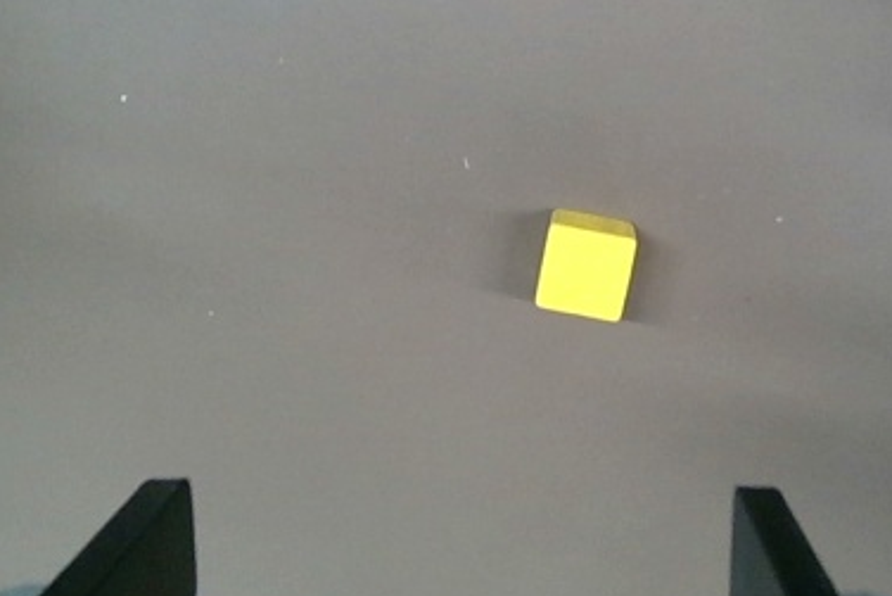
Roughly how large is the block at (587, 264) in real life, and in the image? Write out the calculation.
Real span ≈ 5.5 cm
Edge pixels: (578, 313), (596, 217)
Span in pixels = √((596 − 578)² + (313 − 217)²) = 98 px
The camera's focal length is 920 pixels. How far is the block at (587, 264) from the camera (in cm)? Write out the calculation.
Distance = focal length × real span / span in pixels = 920 × 5.5 / 98 = 51.6 cm
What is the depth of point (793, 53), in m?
0.532
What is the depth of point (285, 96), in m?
0.566
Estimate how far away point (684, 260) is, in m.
0.559
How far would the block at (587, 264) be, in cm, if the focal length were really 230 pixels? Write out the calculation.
Distance = focal length × real span / span in pixels = 230 × 5.5 / 98 = 12.9 cm
